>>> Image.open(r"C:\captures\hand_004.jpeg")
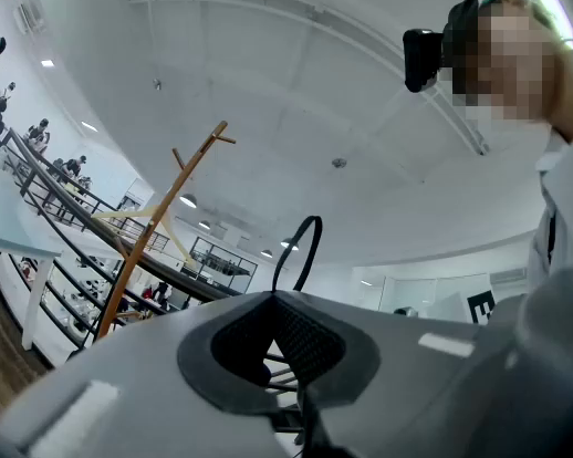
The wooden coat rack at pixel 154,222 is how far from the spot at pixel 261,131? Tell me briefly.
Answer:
About 2.86m.
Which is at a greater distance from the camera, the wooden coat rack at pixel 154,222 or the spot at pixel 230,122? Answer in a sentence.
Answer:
The spot at pixel 230,122 is deeper.
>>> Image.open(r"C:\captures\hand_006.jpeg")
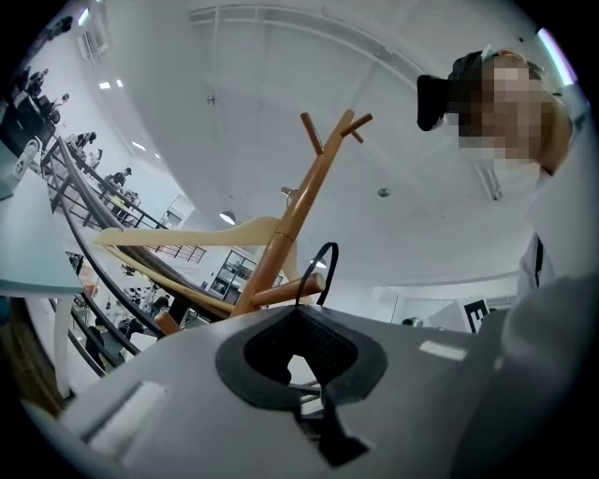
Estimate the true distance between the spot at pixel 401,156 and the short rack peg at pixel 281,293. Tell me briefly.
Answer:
Approximately 2.68m.
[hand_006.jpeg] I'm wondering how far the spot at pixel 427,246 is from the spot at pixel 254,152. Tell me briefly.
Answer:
Best guess: 4.41m.
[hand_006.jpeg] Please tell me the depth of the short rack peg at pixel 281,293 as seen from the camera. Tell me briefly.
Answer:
0.13m, roughly.
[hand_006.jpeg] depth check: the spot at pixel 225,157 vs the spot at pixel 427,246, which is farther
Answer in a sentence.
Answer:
The spot at pixel 225,157 sits farther back.
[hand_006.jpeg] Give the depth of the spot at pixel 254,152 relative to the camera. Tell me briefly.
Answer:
Depth: 2.74m.
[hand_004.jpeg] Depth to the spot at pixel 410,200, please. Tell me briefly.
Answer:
Roughly 2.80m.
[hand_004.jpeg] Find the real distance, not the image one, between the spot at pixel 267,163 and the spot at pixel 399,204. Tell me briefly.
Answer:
Best guess: 2.87m.
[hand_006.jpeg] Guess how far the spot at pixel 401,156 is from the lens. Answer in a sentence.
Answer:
It's roughly 1.76m from the lens.
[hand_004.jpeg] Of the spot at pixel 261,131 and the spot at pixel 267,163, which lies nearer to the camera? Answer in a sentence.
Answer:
The closer one is the spot at pixel 261,131.
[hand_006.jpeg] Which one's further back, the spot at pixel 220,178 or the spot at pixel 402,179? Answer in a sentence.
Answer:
The spot at pixel 220,178 lies farther out.
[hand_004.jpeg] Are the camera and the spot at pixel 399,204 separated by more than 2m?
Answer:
Yes.
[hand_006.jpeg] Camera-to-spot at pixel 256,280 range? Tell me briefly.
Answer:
0.16m or so.
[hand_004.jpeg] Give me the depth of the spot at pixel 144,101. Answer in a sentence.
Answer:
It's about 2.01m away.
